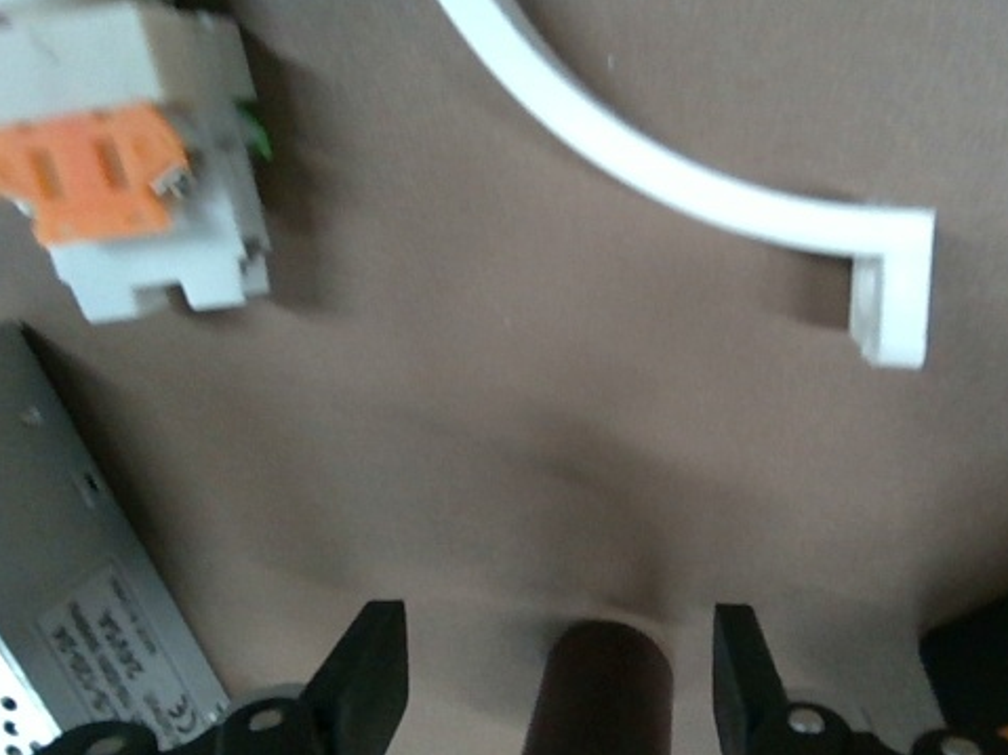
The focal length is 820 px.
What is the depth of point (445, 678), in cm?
18.5
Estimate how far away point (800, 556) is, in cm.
16.6
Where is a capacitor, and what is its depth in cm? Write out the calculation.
Position in the image: (598, 720)
Edge pixels: (528, 738), (671, 743)
Size in pixels = √((671 - 528)² + (743 - 738)²) = 143 px
Physical size ≈ 2.6 cm
Distance = focal length · physical size / size in pixels = 820 · 2.6 / 143 = 14.9 cm
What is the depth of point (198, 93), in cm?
12.9
